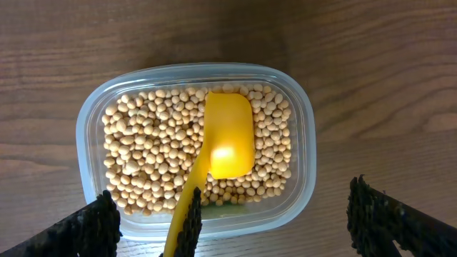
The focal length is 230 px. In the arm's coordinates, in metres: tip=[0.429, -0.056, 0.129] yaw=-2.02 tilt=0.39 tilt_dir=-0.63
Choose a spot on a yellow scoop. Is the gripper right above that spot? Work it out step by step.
Yellow scoop: pixel (226, 155)
Spot straight below the gripper: (219, 174)
Error right in the picture ≈ 0.005 m
Error up in the picture ≈ 0.013 m
Picture right, in the arm's axes = (cos(yaw), sin(yaw)) = (cos(-2.02), sin(-2.02)) = (-0.434, -0.901)
Picture up, in the arm's axes = (-sin(yaw), cos(yaw)) = (0.901, -0.434)
Move = error right * picture right + error up * picture up = 0.005 * (-0.434, -0.901) + 0.013 * (0.901, -0.434) = (0.010, -0.010) m
Target = tip + move = (0.429, -0.056) + (0.010, -0.010) = (0.439, -0.066) m
Distance to move = sqrt(0.010^2 + (-0.010)^2) = 0.014 m
Lined up (within 0.02 m)? 0.014 < 0.02, so yes
